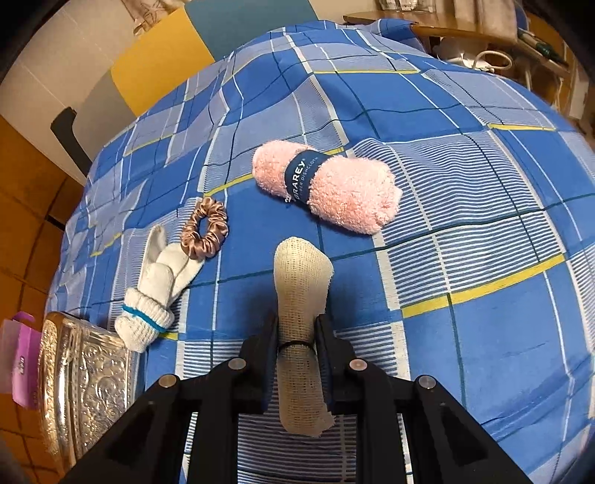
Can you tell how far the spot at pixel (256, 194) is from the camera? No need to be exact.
Maybe 21cm.
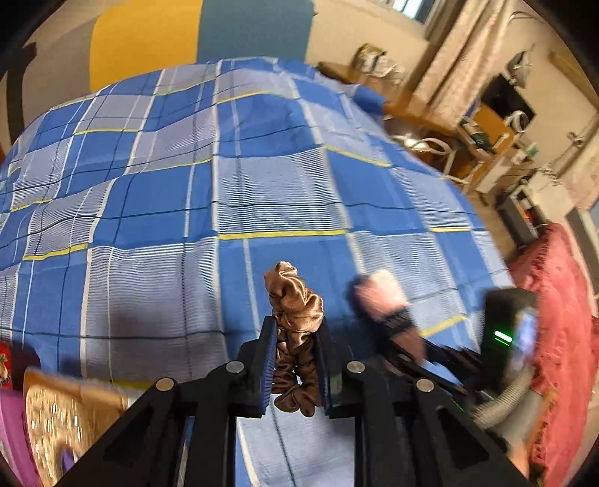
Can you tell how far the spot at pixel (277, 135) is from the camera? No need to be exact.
Maybe 35cm.
